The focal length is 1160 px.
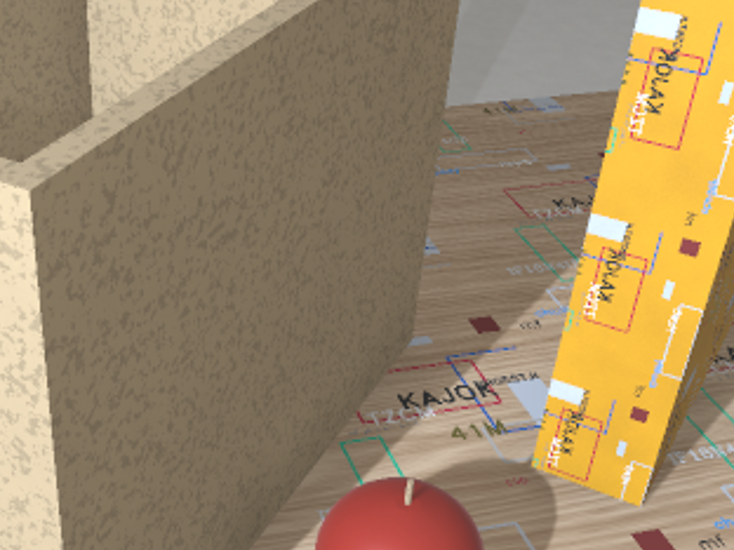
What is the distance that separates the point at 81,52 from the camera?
0.597 m

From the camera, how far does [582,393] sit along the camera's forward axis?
0.508 m

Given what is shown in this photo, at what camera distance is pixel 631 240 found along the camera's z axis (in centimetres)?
46.8

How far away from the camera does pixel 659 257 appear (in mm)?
466

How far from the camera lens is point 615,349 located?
492 millimetres

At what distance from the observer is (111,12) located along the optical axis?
58.7 centimetres
